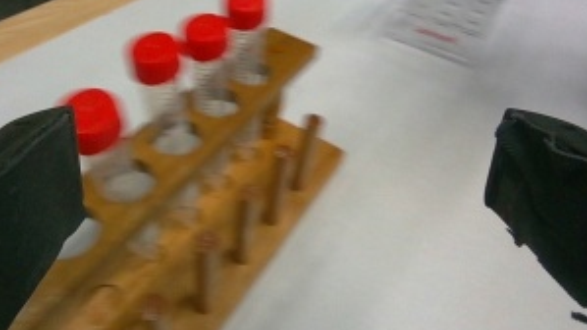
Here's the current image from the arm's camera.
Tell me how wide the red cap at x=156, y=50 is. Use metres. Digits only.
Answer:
0.017
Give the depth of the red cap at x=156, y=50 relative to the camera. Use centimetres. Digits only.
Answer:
16.0
